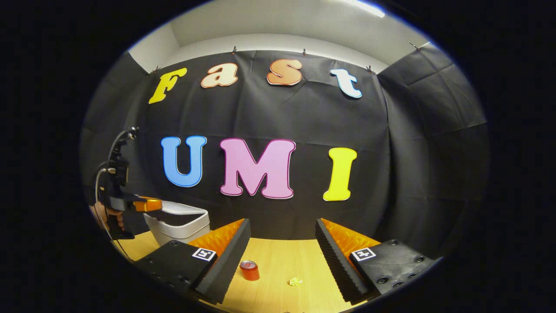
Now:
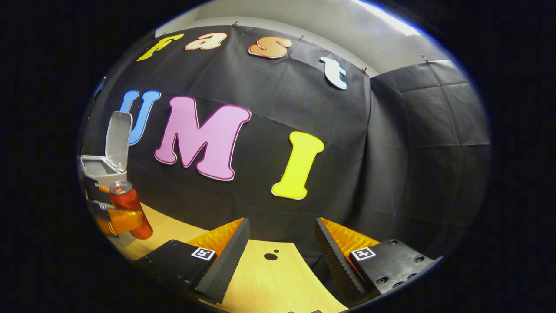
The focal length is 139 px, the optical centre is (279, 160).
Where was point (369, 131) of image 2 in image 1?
[390, 128]
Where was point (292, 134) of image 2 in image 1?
[330, 151]
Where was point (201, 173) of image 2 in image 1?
[266, 197]
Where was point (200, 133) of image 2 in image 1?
[258, 167]
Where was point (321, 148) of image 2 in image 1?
[355, 156]
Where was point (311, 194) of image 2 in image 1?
[353, 193]
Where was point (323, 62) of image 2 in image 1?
[334, 76]
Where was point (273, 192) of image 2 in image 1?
[324, 198]
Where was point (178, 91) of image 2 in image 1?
[223, 134]
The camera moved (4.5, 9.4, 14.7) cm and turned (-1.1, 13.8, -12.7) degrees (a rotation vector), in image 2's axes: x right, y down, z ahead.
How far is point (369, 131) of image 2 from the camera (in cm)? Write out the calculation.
Same point in image 1: (390, 128)
Lens distortion: too large to triangulate
Estimated depth ≈ 71.3 cm
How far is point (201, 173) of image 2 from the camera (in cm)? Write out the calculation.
Same point in image 1: (266, 197)
Lens distortion: too large to triangulate
Estimated depth ≈ 46.1 cm
